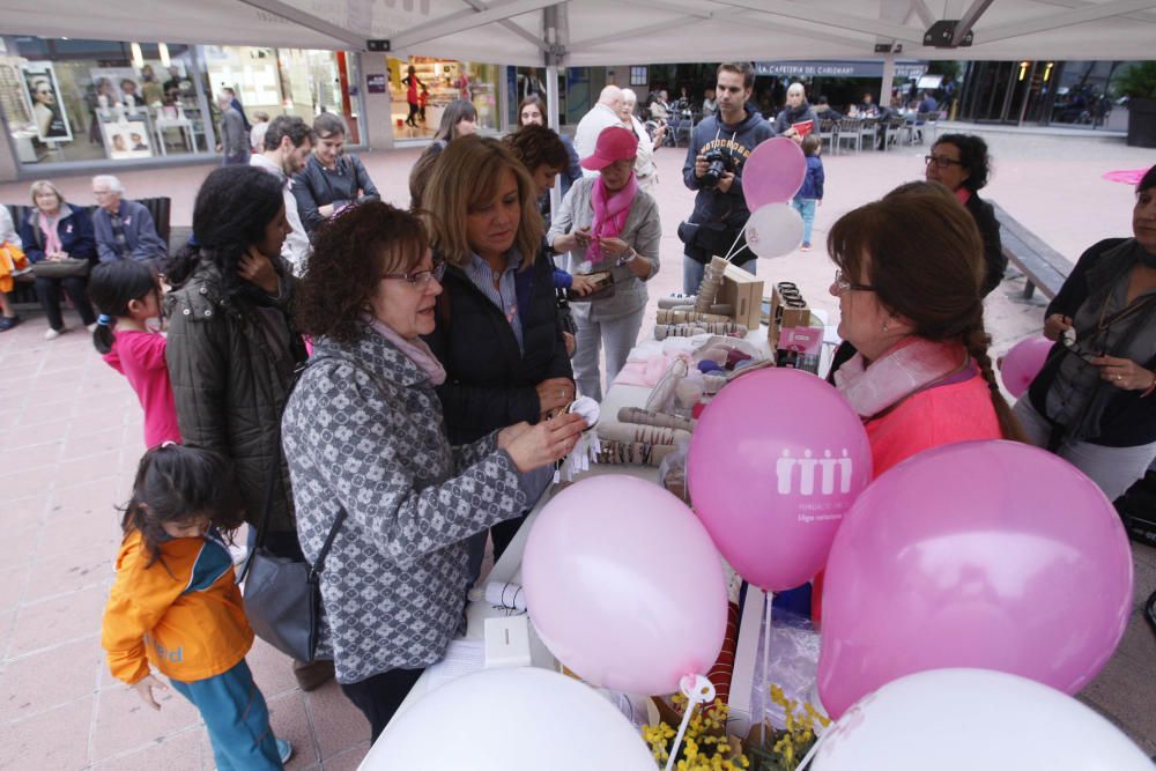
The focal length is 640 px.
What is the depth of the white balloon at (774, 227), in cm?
288.9
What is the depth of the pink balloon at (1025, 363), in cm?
273.6
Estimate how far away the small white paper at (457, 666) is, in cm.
136.9
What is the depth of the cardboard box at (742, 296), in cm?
319.5
